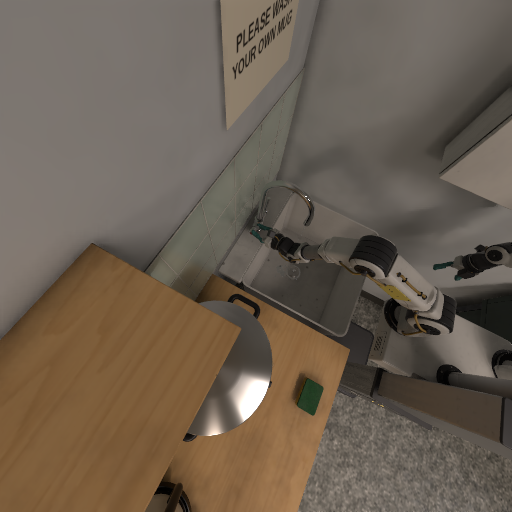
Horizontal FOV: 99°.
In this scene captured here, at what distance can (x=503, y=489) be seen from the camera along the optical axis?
1.442 metres

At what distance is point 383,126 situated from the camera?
729mm

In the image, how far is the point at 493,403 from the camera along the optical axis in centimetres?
45.0

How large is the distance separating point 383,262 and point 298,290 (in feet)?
2.575

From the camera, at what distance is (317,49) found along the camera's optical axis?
645mm

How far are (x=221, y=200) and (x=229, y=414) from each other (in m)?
0.488

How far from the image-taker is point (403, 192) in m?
0.891

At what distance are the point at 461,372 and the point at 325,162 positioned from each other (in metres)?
0.881

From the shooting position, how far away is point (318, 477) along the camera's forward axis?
1.385m

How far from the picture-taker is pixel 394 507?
136.2cm

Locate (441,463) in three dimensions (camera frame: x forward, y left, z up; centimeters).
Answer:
(146.6, -125.8, -140.8)

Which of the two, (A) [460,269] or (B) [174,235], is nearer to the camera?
(B) [174,235]

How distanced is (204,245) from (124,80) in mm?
454

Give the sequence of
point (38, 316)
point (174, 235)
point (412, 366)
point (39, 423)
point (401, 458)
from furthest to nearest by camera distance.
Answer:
point (401, 458)
point (412, 366)
point (174, 235)
point (38, 316)
point (39, 423)

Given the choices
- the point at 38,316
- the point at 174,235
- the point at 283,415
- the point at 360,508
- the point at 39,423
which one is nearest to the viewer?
the point at 39,423

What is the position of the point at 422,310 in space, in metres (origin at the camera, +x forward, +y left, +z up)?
(0.552, -0.426, -0.139)

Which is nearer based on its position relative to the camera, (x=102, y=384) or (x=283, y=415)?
(x=102, y=384)

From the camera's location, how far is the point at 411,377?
0.674m

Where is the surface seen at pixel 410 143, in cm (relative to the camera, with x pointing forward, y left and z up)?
(73.2, -52.3, 38.1)

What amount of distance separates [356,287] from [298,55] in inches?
34.73

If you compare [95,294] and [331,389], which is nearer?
[95,294]

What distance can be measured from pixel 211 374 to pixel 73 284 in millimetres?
193

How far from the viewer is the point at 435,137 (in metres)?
0.685
